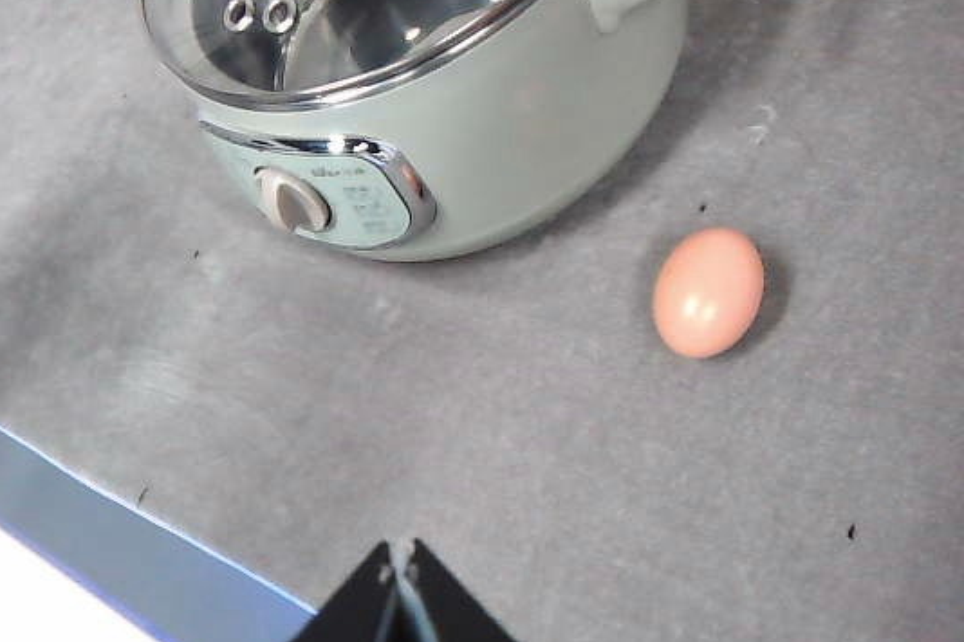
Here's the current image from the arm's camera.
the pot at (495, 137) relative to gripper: right: 4.0 centimetres, up: 5.3 centimetres and forward: 24.3 centimetres
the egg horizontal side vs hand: right
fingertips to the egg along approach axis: 21.5 centimetres
